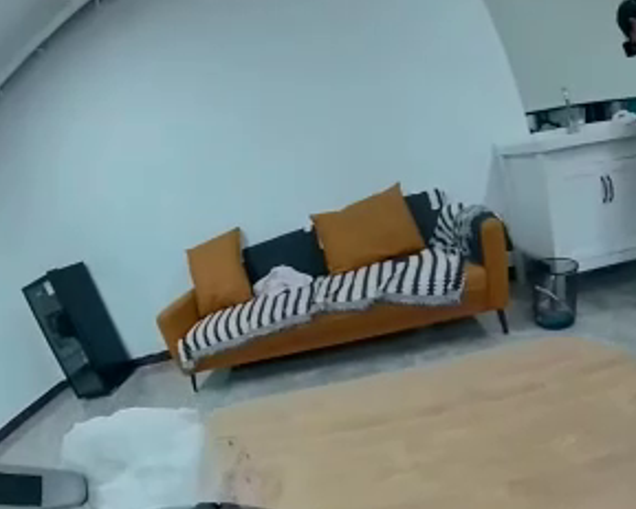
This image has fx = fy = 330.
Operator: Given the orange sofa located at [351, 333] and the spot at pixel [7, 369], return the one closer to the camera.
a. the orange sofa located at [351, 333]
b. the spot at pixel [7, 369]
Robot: a.
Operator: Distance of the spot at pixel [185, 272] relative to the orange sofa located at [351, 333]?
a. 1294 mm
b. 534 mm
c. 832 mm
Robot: a.
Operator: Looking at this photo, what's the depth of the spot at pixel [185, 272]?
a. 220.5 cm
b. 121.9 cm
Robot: a.
